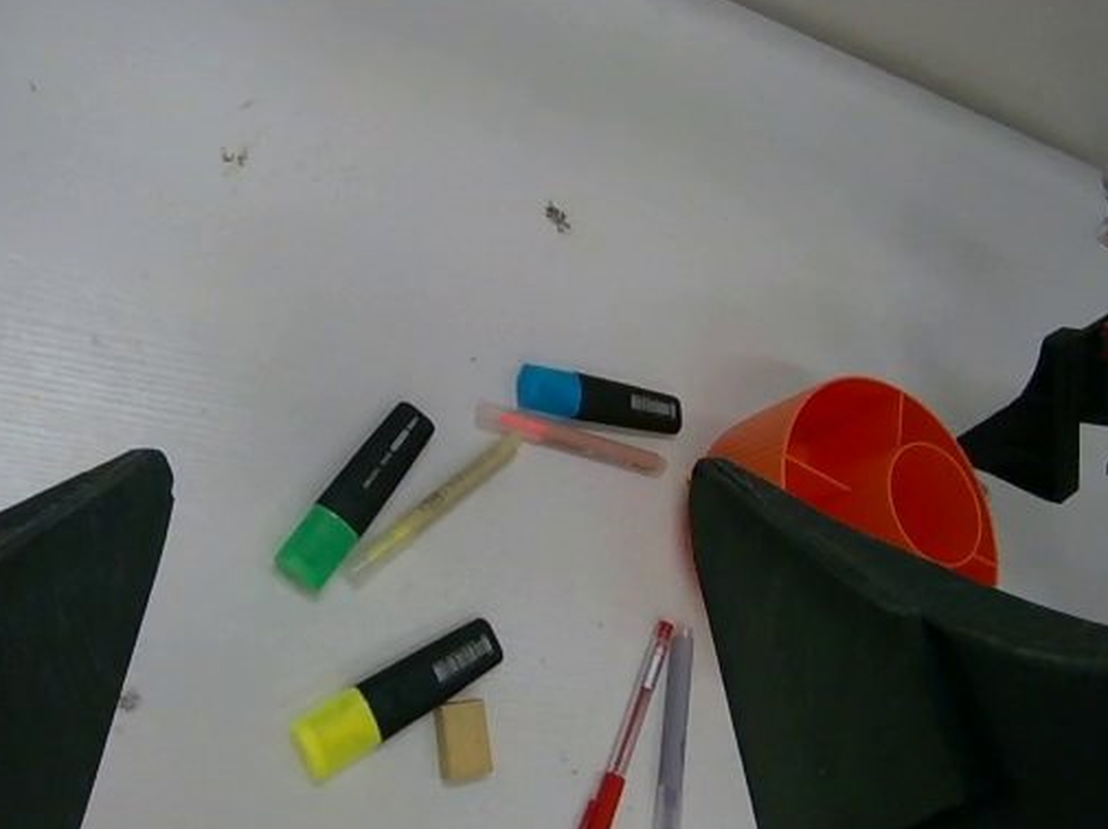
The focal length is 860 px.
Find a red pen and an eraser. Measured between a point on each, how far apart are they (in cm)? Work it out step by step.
Red pen: pixel (593, 827), depth ≈ 40.4 cm
Eraser: pixel (461, 729), depth ≈ 39.2 cm
Difference in the image plane ≈ 8.2 cm
Depth difference = 40.4 - 39.2 = 1.2 cm
Total distance = √(difference in the image plane² + depth difference²) = √(8.2² + 1.2²) = 8.3 cm
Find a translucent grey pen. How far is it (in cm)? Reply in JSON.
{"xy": [681, 648], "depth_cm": 46.0}
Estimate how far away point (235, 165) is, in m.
0.458
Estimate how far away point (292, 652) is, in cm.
38.5
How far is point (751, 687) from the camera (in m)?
0.117
